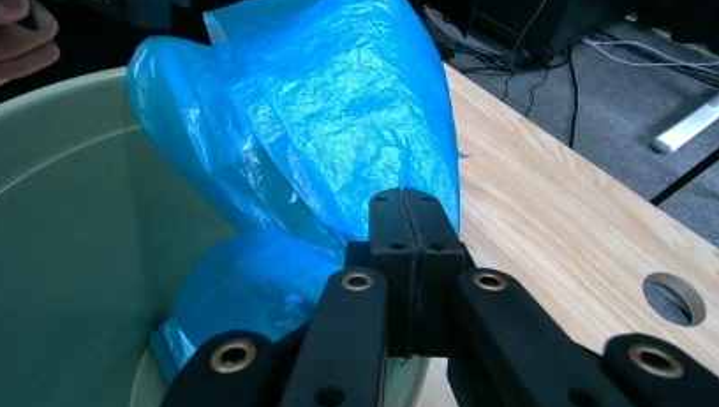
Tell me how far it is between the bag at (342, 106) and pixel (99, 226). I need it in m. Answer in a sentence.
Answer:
The vector from the bag at (342, 106) to pixel (99, 226) has a length of 0.17 meters.
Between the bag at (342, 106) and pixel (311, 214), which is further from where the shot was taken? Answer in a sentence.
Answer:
In terms of distance to the camera, between pixel (311, 214) and the bag at (342, 106) the larger belongs to the bag at (342, 106).
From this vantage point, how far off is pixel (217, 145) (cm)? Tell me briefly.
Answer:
Pixel (217, 145) is at a depth of 13 centimeters.
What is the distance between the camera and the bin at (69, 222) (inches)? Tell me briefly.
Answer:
The depth of the bin at (69, 222) is 8 inches.
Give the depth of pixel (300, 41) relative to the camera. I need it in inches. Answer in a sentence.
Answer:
Relative to the camera, pixel (300, 41) sits at a depth of 6 inches.
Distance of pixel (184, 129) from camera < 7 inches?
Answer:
Yes.
